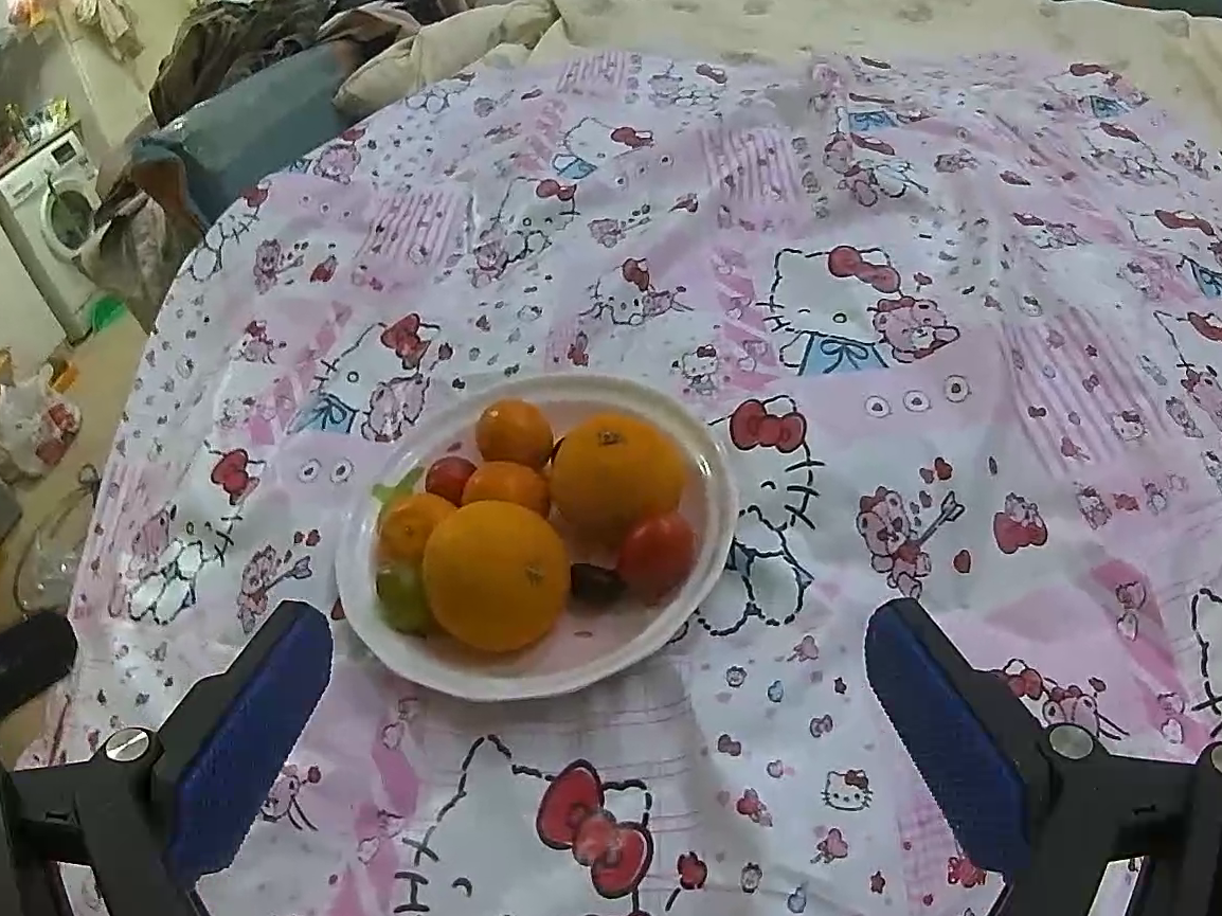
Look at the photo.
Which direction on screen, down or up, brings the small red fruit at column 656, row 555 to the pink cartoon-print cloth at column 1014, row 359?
up
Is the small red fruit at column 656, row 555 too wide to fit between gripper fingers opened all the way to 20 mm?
yes
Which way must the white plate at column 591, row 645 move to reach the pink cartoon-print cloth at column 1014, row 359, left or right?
right
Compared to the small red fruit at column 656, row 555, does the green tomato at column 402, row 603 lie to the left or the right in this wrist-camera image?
left
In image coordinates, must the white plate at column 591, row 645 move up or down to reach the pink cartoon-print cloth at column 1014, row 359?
up
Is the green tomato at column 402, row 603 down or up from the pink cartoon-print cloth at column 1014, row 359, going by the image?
down
